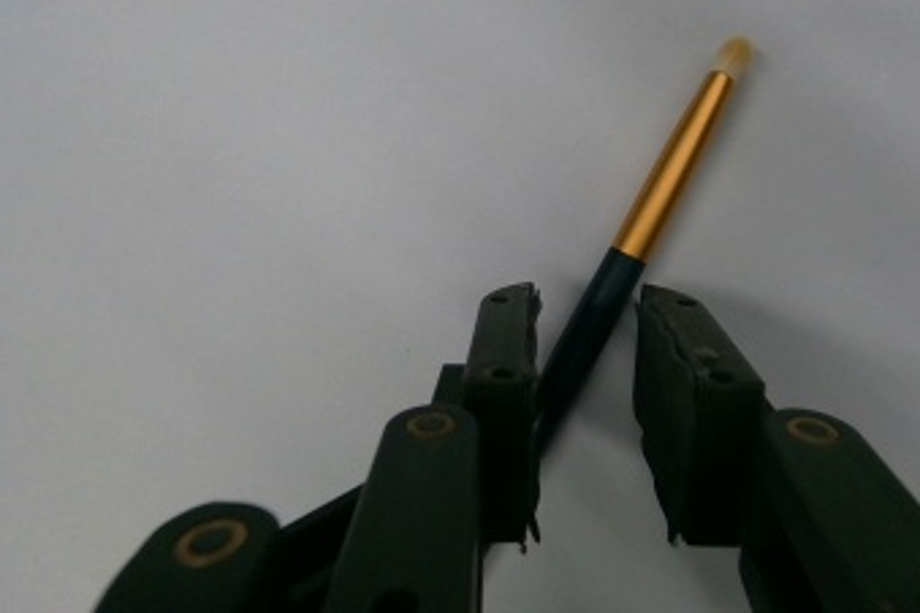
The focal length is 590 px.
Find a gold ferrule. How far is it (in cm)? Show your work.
Pixel: (671, 172)
Endpoints: (629, 252), (723, 75)
Size in the image = √((723 − 629)² + (252 − 75)²) = 200 px
Actual size ≈ 3.5 cm
Distance from the camera = focal length × actual size ÷ size in the image = 590 × 3.5 ÷ 200 = 10.3 cm
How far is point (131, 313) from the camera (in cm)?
12.9
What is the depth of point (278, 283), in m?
0.12
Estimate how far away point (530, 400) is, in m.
0.07
